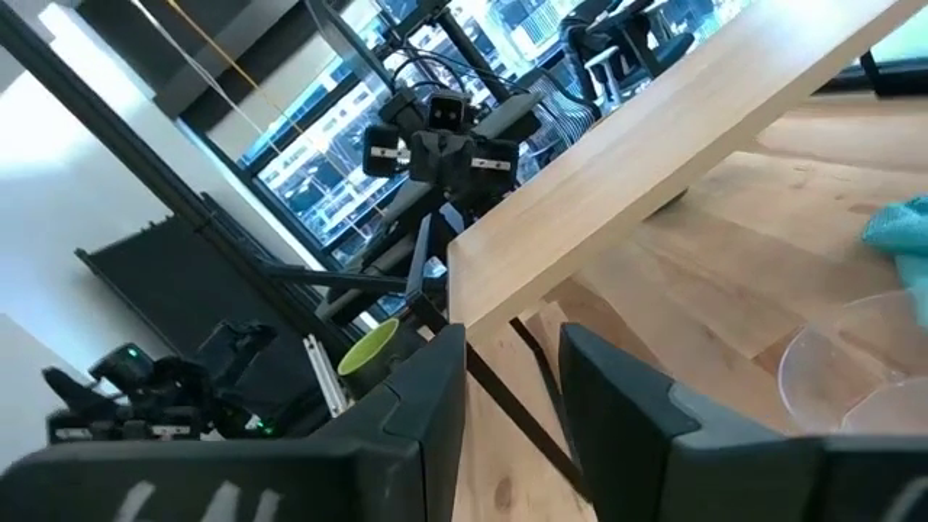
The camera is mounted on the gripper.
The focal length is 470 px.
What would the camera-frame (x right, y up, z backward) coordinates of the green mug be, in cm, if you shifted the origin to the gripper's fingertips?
(-9.4, -6.4, -37.8)
